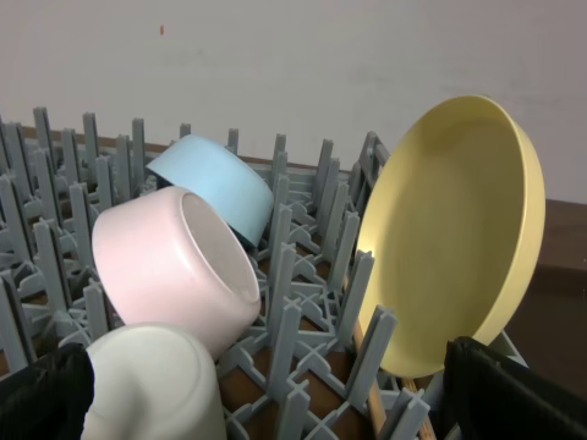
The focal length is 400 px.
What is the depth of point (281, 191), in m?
0.38
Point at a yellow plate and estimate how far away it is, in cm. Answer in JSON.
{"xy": [453, 220], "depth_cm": 26.8}
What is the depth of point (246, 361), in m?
0.27
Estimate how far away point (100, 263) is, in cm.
20.5
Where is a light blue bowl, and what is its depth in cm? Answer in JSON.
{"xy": [197, 165], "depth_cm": 30.8}
